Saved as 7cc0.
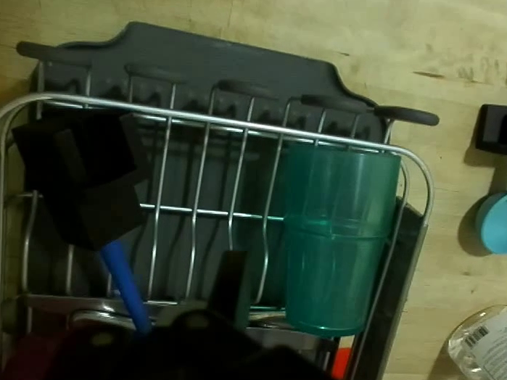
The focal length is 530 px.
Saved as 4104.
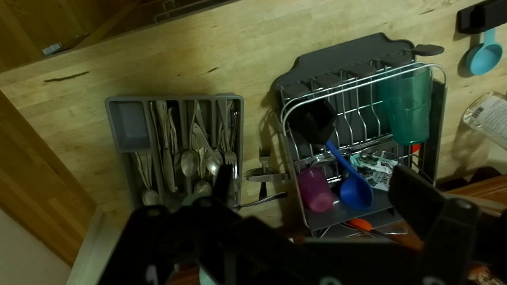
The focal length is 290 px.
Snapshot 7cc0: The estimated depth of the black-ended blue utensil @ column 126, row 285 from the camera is 39.3 cm.
